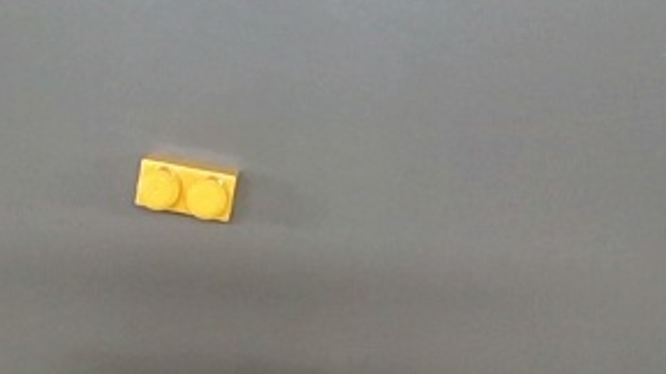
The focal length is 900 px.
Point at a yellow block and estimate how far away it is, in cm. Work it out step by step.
Location: (200, 190)
Endpoints: (140, 180), (235, 198)
Span in the image = sqrt((235 - 140)^2 + (198 - 180)^2) = 97 px
Actual span ≈ 6.2 cm
Depth = focal length * actual span / span in the image = 900 * 6.2 / 97 = 57.5 cm
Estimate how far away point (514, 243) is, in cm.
62.8
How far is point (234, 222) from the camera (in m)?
0.625
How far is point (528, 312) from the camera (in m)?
0.636
